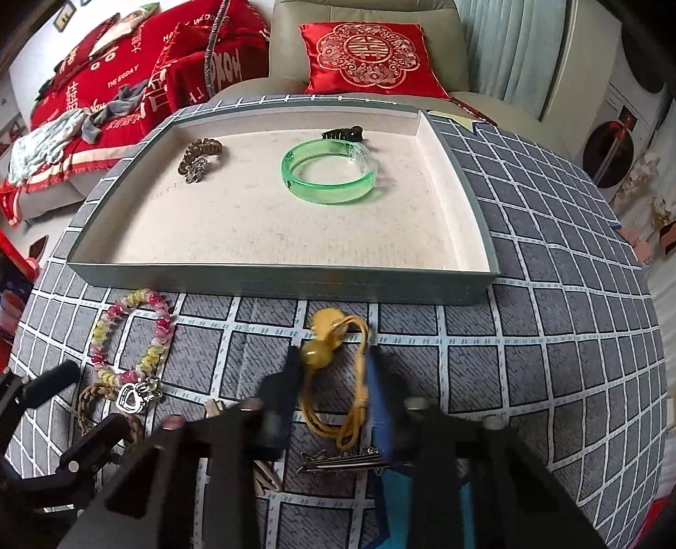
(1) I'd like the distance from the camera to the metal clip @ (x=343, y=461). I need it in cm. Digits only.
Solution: 9.7
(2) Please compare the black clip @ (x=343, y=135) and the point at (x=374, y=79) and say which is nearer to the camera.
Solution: black clip @ (x=343, y=135)
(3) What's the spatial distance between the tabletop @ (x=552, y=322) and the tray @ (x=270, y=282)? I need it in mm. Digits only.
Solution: 188
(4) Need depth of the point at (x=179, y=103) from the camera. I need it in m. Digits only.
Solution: 0.563
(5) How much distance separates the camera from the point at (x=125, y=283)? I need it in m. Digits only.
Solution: 0.135
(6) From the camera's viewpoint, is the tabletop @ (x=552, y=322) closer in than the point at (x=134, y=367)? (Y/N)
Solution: N
